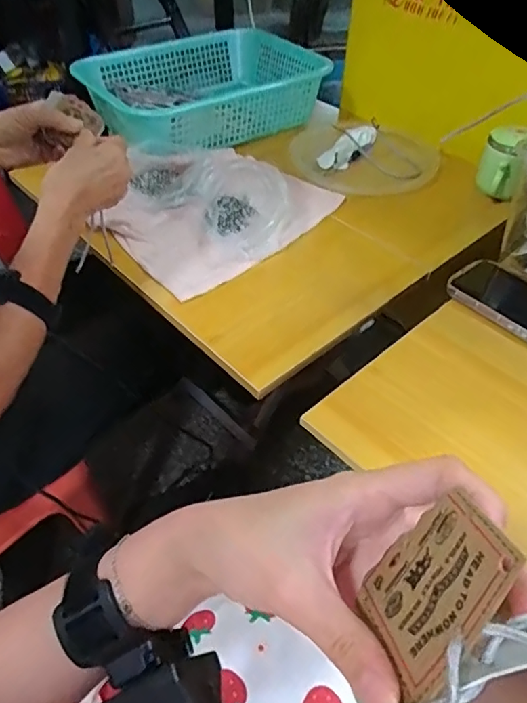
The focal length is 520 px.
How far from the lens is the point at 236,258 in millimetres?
683

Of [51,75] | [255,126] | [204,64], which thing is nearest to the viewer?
[255,126]

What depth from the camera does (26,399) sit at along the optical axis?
0.560 m

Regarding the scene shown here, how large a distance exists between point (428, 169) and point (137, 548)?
799 mm

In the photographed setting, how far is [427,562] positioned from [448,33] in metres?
0.935

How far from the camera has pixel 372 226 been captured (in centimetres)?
76.1

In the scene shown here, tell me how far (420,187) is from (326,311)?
1.131 ft

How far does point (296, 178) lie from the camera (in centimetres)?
79.9

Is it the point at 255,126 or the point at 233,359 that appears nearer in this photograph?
the point at 233,359

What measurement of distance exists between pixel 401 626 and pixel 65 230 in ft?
1.452

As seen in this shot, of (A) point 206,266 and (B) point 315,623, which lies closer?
(B) point 315,623

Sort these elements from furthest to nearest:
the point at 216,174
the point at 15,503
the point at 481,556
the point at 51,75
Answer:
the point at 51,75 > the point at 216,174 > the point at 15,503 > the point at 481,556

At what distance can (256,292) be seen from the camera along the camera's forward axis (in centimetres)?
64.8

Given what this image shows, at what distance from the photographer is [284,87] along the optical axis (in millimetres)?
892

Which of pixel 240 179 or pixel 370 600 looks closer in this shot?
pixel 370 600

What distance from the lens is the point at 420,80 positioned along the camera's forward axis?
0.948 metres

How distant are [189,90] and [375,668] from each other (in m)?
1.106

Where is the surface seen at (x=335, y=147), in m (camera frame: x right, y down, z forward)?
(0.119, -0.336, 0.865)

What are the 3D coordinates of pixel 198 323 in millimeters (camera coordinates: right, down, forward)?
(-73, -32, 593)

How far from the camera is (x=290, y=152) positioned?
0.889m

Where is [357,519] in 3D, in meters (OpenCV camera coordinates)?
(0.038, 0.069, 0.214)

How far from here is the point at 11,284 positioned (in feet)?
1.525

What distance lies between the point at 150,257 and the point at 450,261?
39.9 cm
